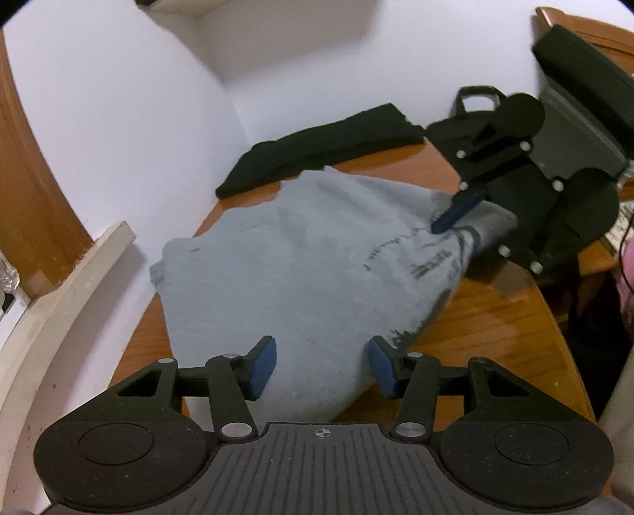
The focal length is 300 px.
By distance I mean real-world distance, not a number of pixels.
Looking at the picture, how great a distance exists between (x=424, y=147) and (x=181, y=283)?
1.396ft

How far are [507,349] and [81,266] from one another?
38.2 cm

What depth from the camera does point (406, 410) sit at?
67 mm

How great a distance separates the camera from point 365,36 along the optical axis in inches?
22.29

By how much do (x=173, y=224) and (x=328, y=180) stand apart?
251 mm

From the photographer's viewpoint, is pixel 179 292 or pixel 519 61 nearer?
pixel 179 292

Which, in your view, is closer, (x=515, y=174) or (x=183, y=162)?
(x=515, y=174)

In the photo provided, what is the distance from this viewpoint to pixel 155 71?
39.3 centimetres

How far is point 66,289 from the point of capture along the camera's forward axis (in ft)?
0.665

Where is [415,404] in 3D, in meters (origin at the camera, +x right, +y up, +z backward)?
(0.024, -0.035, -0.070)

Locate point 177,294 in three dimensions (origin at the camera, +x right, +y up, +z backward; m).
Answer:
(-0.151, -0.025, -0.284)

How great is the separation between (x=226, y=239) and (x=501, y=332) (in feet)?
0.965

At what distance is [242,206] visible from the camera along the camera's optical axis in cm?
50.4

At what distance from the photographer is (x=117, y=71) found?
30.2 centimetres

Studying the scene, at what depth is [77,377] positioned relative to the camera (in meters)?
0.218

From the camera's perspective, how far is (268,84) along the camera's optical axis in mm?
661

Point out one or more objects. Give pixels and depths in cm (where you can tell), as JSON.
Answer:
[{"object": "black bag handle", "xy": [475, 92], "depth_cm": 61.2}, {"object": "wooden table", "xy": [499, 309], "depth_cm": 20.0}, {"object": "grey sweater", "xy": [300, 258]}, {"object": "pale window sill", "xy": [59, 300]}, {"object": "black garment", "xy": [325, 146], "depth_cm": 53.7}]

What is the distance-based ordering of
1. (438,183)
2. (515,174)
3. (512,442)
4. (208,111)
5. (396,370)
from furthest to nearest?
(208,111)
(438,183)
(515,174)
(396,370)
(512,442)
